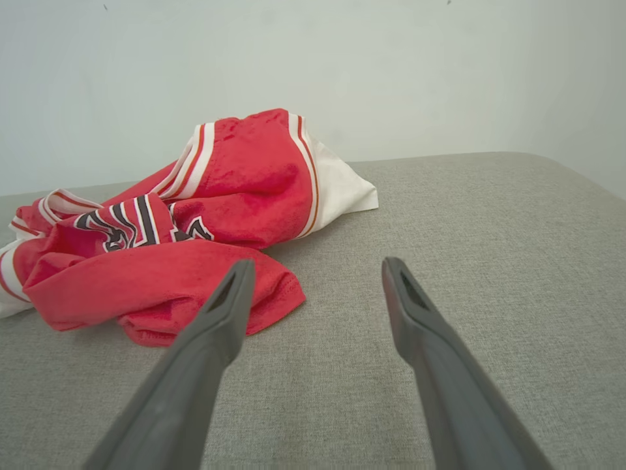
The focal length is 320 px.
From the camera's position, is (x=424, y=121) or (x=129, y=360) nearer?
(x=129, y=360)

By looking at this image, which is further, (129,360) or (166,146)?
(166,146)

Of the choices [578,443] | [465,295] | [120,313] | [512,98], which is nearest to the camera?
[578,443]

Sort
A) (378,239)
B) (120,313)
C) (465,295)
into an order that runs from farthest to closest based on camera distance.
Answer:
(378,239) > (465,295) > (120,313)

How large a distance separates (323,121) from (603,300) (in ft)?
1.76

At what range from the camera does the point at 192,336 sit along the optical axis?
7.8 centimetres

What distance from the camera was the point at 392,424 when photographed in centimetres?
16.2

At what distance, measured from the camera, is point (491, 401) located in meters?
0.06

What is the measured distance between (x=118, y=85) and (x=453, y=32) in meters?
0.61

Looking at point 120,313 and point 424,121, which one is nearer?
point 120,313

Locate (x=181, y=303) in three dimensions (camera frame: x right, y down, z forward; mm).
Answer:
(-76, 40, 187)

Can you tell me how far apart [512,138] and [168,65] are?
26.35 inches

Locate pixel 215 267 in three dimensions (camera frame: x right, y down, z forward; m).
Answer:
(-0.062, 0.021, 0.206)

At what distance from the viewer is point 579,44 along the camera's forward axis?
0.55 m

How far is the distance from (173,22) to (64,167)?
38.5 cm

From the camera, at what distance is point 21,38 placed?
0.59 m

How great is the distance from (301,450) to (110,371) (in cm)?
13.7

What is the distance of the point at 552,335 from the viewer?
19.2 cm

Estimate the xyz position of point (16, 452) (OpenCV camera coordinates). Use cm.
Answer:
(-17.0, 12.4, 17.3)

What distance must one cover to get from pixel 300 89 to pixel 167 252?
1.634ft

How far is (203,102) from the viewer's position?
63.0 centimetres

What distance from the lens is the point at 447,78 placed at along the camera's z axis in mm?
593

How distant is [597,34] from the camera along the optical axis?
1.782ft
